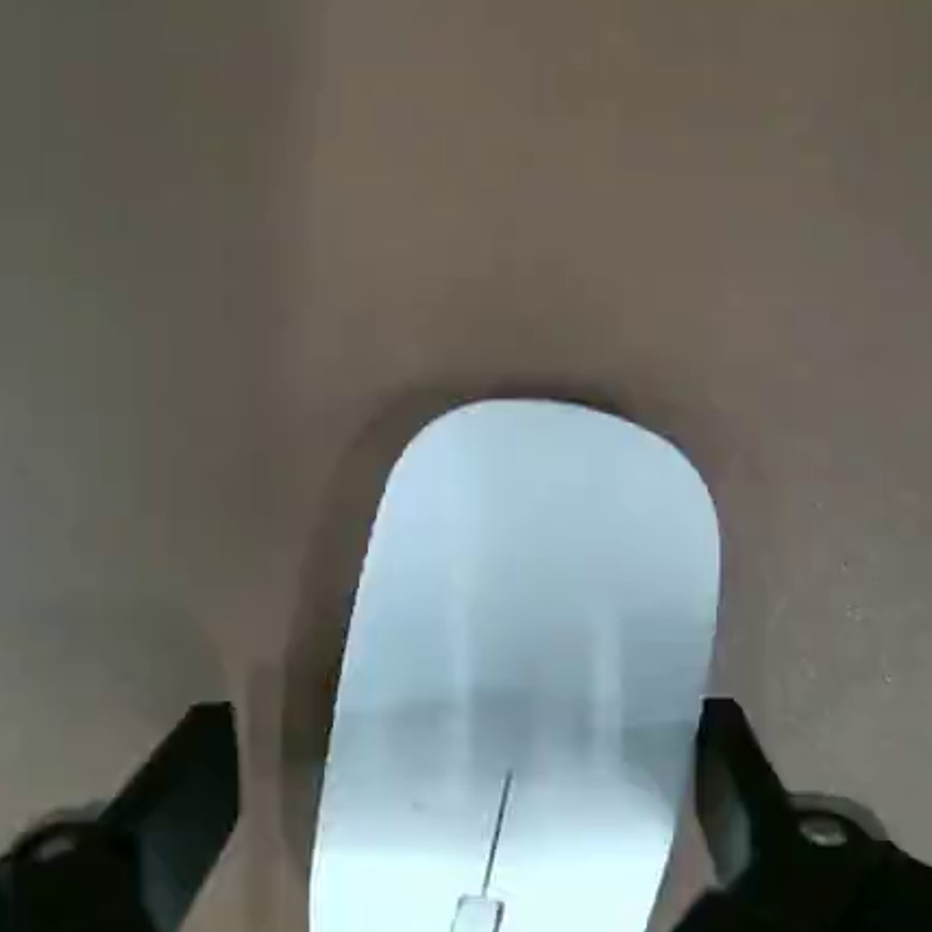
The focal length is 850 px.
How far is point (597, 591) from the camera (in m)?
0.13
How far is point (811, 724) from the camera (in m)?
0.15
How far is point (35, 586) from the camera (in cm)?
14.3
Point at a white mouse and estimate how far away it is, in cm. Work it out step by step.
Location: (532, 632)
Endpoints: (346, 654), (698, 711)
Apparent size = sqrt((698 - 346)^2 + (711 - 654)^2) = 357 px
Actual size: about 5.7 cm
Depth = focal length * actual size / apparent size = 850 * 5.7 / 357 = 13.6 cm
